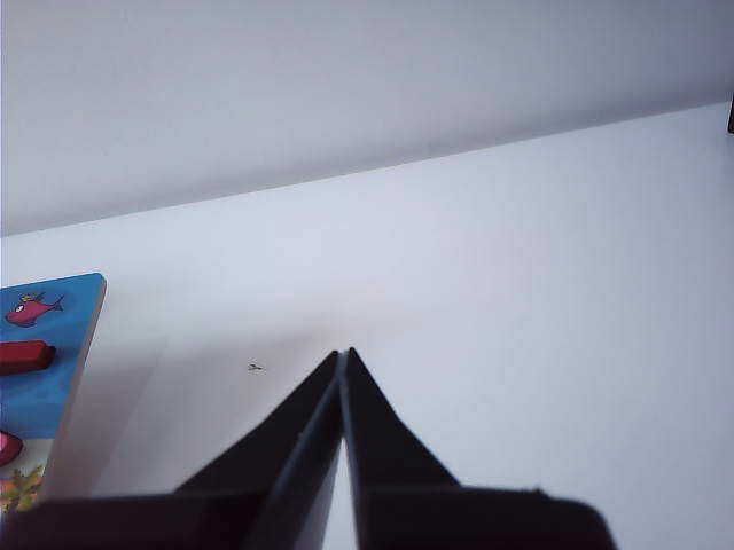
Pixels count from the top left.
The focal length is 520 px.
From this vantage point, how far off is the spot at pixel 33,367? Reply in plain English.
The camera is 0.260 meters from the spot at pixel 33,367.

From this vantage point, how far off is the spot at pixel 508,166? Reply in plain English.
The camera is 0.519 meters from the spot at pixel 508,166.

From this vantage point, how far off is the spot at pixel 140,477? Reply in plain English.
The camera is 0.258 meters from the spot at pixel 140,477.

